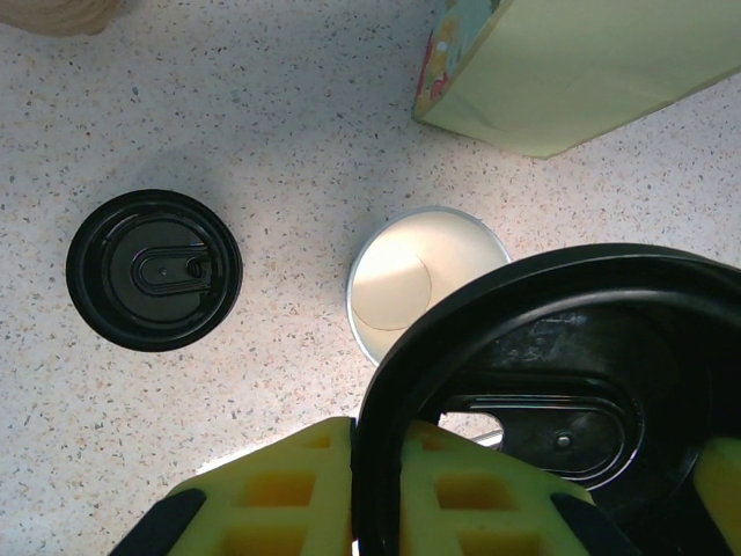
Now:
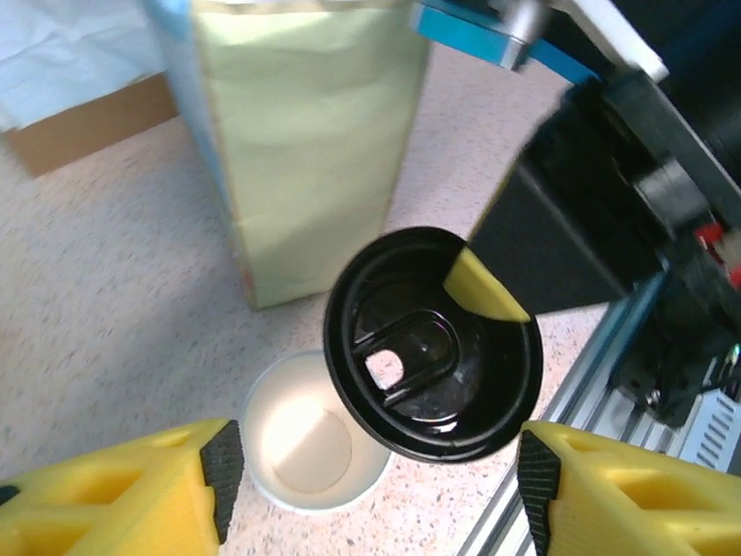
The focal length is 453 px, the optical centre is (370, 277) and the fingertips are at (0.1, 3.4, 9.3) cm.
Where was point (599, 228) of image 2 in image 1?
out of view
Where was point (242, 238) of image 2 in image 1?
[481, 40]
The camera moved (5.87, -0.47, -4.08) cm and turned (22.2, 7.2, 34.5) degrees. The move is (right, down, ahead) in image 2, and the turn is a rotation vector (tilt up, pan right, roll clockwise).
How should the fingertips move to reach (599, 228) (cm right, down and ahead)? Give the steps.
Match in image 1: out of view, so can't triangulate
Estimated depth ≈ 14.7 cm
Right of the camera = (x - centre x) * depth / focal length = (599 - 370) * 14.7 / 453 = 7.4 cm
Down from the camera = (y - centre y) * depth / focal length = (228 - 277) * 14.7 / 453 = -1.6 cm
Offset = (right, down, depth) - fingertips = (7.4, -1.6, 14.7) - (0.1, 3.4, 9.3) = (7.3, -5.0, 5.4) cm
Is that point where the fingertips would close? no
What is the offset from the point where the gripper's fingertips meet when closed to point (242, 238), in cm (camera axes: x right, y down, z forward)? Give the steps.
Match in image 1: (481, 40)
Lens distortion: small
Corrected for the turn = (481, 40) rotated by (-22.2, -7.2, -34.5) degrees = (329, 224)
Disparity in x = 329 - 242 = 87 px
Pixels from centre = 329 - 370 = -41 px
Depth = (focal length * move right - pixels from centre * move ahead) / disparity = (453 * 5.87 - (-41) * (-4.08)) / 87 = (2659.11 - 167.28) / 87 = 2491.83 / 87 = 28.6 cm
Right of the camera = (x - centre x) * depth / focal length = (242 - 370) * 28.6 / 453 = -8.1 cm
Down from the camera = (y - centre y) * depth / focal length = (238 - 277) * 28.6 / 453 = -2.5 cm
Offset = (right, down, depth) - fingertips = (-8.1, -2.5, 28.6) - (0.1, 3.4, 9.3) = (-8.2, -5.9, 19.3) cm
Is that point where the fingertips would close? no
